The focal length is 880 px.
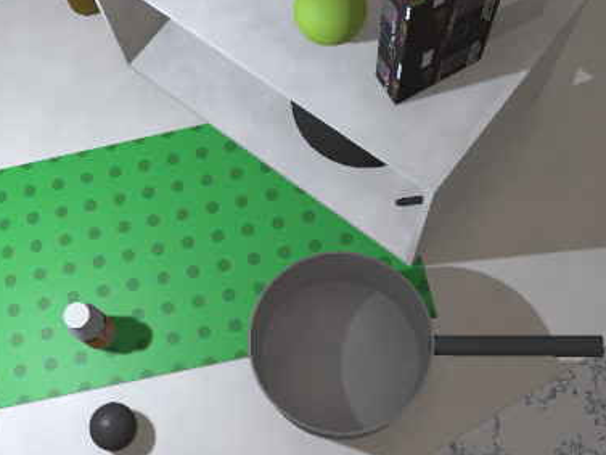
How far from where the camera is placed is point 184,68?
3.886 ft

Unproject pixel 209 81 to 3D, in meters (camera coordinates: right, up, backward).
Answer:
(-0.125, 0.197, -1.177)

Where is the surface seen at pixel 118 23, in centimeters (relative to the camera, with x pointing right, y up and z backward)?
(-23.4, 26.0, -110.0)

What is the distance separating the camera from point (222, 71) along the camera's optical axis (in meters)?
1.181

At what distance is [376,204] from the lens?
111.7 centimetres

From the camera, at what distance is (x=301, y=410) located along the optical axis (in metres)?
1.048

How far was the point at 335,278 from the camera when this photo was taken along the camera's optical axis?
1.087m

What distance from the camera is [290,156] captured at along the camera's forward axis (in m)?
1.141

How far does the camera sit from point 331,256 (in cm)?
99.8

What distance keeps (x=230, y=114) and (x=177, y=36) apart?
0.143 metres

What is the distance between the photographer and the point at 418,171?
85.0 cm

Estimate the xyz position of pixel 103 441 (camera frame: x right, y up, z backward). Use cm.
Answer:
(-22.9, -24.6, -100.2)

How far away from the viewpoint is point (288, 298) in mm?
1089
